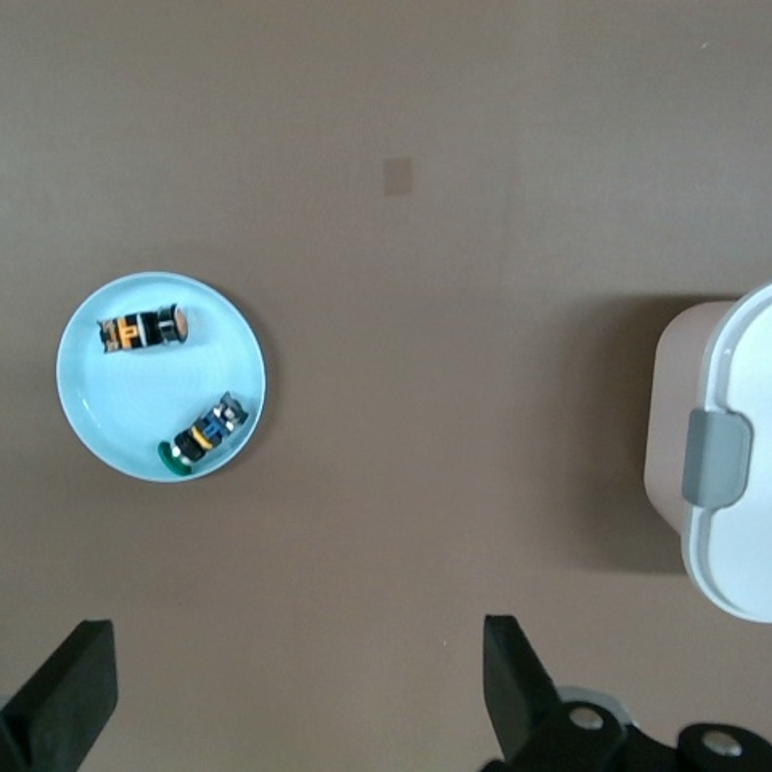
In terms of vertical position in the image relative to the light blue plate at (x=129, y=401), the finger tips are further down.
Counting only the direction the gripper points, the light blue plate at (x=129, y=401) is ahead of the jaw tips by 40 centimetres.
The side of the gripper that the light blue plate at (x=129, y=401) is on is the left.
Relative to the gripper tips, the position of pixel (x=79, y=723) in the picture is lower.
